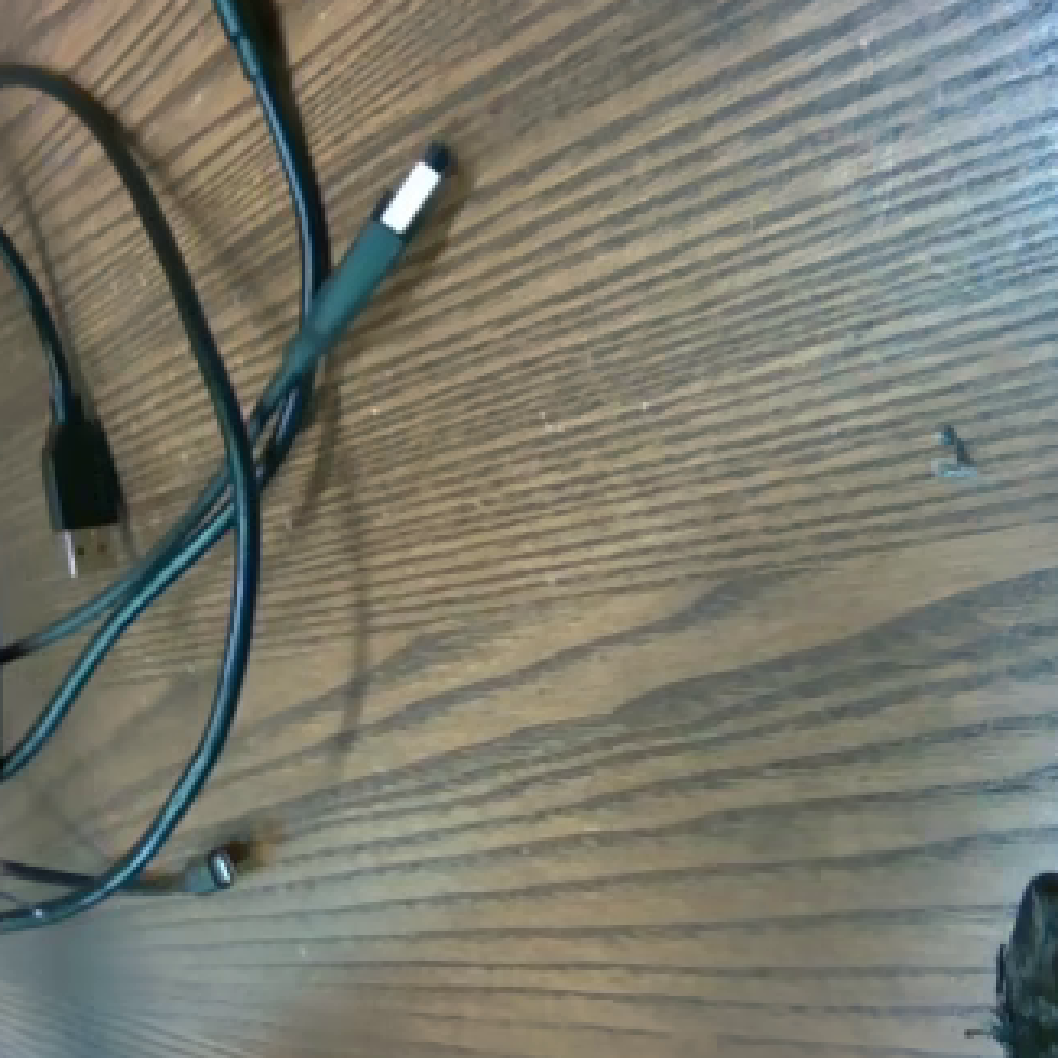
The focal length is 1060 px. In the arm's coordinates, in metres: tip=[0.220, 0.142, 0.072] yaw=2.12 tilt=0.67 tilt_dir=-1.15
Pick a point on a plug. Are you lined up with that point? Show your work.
Plug: at (79, 475)
Where the gripper would land if lowered vertically: (850, 621)
Gap right in the image ≈ -0.210 m
Gap up in the image ≈ -0.016 m (as if seen from straight overhead; perspective puts the point's pixel above the landing spot)
Image right, in the arm's axes = (cos(yaw), sin(yaw)) = (cos(2.12), sin(2.12)) = (-0.522, 0.853)
Image up, in the arm's axes = (-sin(yaw), cos(yaw)) = (-0.853, -0.522)
Move = gap right × image right + gap up × image up = -0.210 × (-0.522, 0.853) + (-0.016) × (-0.853, -0.522) = (0.123, -0.171) m
Goal = tip + move = (0.220, 0.142) + (0.123, -0.171) = (0.343, -0.029) m
Distance to move = √(0.123² + (-0.171)²) = 0.211 m
Lined up (within 0.02 m)? 0.211 ≥ 0.02, so no
